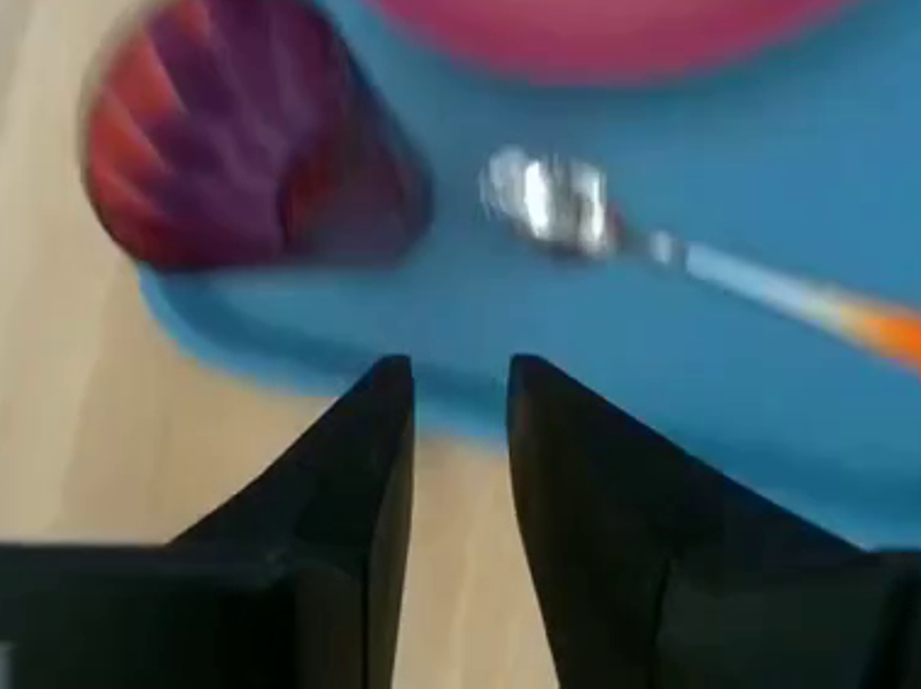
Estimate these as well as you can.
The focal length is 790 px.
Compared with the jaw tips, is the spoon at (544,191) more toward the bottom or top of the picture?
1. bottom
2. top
2.
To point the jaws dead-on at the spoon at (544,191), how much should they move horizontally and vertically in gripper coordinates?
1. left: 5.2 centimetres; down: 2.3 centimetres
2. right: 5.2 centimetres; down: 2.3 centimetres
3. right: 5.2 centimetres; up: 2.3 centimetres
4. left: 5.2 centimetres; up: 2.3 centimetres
2.
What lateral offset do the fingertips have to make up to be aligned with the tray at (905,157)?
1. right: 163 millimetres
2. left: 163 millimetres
1.
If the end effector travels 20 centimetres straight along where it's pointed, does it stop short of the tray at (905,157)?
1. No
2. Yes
1.
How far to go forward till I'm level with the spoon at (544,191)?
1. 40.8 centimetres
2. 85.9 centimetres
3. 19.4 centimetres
3.
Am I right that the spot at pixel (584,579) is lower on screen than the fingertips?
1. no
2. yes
2.
